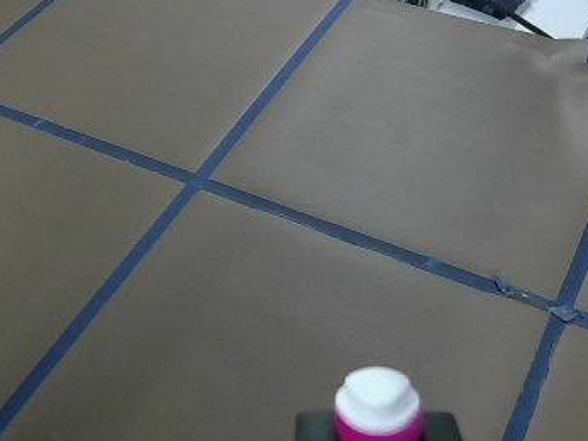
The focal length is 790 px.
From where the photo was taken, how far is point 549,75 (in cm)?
56.7

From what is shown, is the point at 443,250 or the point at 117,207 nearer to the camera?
the point at 443,250

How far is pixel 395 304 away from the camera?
45.5 cm

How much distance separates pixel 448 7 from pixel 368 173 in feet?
1.009

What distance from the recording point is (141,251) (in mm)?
496

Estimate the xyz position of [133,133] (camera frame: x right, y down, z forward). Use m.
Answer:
(-0.116, -0.063, 0.567)

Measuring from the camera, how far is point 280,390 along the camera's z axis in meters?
0.427

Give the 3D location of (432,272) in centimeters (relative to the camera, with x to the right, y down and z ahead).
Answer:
(8.2, 3.1, 46.8)

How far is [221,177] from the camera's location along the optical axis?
1.744 feet

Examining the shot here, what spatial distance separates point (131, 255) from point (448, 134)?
22.7 cm

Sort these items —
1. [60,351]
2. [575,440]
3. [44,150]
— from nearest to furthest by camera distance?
[575,440] → [60,351] → [44,150]

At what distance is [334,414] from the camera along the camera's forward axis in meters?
0.147

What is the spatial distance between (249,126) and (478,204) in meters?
0.172

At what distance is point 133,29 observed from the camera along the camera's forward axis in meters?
0.646

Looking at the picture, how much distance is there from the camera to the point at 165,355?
0.448 meters

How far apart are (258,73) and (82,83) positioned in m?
0.136

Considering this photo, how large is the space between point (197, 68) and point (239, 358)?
0.258 meters

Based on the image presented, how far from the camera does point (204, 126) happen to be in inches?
22.24

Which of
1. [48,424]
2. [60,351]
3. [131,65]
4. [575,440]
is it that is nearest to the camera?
[575,440]

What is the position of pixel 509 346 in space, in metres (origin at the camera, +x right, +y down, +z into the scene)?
(0.117, 0.069, 0.431)

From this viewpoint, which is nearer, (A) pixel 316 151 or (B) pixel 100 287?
(B) pixel 100 287

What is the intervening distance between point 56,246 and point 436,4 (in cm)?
44.5

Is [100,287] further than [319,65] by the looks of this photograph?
No
